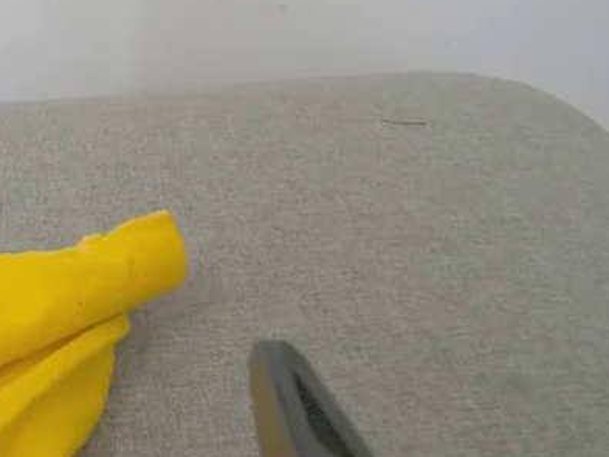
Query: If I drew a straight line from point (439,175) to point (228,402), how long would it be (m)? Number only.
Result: 0.169
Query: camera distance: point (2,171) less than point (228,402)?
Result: No
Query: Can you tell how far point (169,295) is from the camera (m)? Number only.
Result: 0.262
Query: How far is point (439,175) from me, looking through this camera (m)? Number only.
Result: 0.358
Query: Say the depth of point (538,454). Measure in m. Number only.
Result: 0.234
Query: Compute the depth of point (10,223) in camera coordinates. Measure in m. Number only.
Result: 0.284
